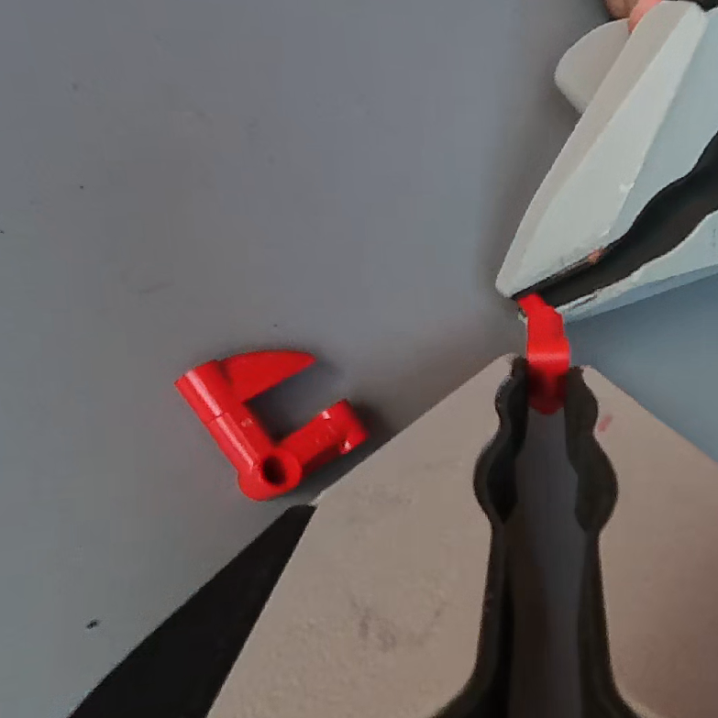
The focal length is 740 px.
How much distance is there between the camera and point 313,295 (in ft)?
0.484

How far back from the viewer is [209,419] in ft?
0.410

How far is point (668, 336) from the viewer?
0.655 ft

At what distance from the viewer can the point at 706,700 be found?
0.062 m

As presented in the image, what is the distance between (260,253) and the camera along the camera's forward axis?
14.5 centimetres

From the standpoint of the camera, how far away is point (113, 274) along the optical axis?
0.132 meters

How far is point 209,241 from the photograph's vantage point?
0.464ft

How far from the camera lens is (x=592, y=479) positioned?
98 millimetres

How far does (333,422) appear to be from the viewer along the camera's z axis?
132mm
